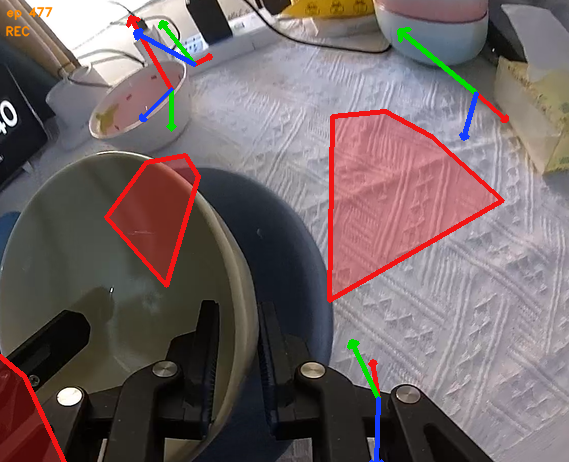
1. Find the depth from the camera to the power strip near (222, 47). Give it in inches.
approximately 13.4 inches
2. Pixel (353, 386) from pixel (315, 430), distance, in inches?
approximately 0.6 inches
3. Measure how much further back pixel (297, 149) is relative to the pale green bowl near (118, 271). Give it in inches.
approximately 4.5 inches
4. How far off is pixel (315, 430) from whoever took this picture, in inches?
approximately 2.7 inches
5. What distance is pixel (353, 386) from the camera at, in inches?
approximately 3.0 inches
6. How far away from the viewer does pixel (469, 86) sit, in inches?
approximately 9.5 inches
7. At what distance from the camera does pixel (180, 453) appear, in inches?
approximately 3.0 inches
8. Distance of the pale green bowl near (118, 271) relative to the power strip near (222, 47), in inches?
approximately 12.7 inches
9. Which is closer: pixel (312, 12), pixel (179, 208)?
pixel (179, 208)
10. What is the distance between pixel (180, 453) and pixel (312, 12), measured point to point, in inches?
approximately 15.7 inches
